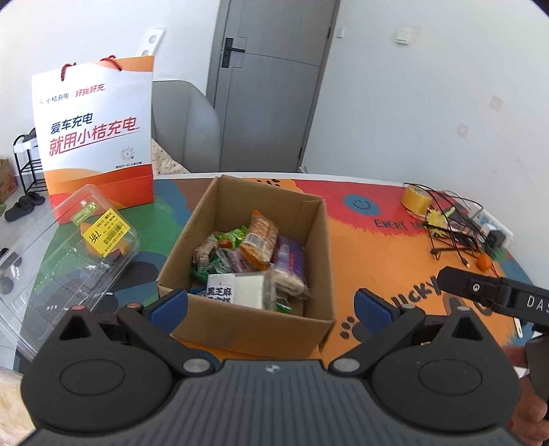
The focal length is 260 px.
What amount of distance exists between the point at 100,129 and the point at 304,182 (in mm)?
466

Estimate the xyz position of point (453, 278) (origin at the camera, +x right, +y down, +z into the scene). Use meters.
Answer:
(0.130, 0.034, 0.146)

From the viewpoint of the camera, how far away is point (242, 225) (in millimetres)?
390

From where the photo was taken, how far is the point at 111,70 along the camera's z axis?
265 mm

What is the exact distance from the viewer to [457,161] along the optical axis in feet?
2.652

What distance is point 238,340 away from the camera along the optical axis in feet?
0.761

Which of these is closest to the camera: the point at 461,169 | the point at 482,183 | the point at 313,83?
the point at 482,183

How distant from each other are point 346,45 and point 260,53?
0.629m

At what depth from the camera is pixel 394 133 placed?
1155 millimetres

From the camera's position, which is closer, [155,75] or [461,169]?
[461,169]

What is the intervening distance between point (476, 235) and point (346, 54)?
1.539 m

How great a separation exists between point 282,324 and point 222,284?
7.8 centimetres

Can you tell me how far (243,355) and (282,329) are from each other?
8.0 centimetres

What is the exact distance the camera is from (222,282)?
25.1 cm

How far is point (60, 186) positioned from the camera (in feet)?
1.031

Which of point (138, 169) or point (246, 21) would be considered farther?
point (246, 21)

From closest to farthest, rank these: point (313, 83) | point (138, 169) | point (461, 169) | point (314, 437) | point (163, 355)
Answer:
1. point (314, 437)
2. point (163, 355)
3. point (138, 169)
4. point (461, 169)
5. point (313, 83)

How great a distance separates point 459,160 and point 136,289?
1.127m

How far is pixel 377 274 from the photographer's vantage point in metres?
0.402

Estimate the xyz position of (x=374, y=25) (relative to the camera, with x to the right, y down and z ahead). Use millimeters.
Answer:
(633, -1260, 1102)

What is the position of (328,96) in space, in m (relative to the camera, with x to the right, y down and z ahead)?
(0.436, -1.030, 1.742)

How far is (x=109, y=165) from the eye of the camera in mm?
355

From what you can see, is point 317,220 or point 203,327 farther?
point 317,220
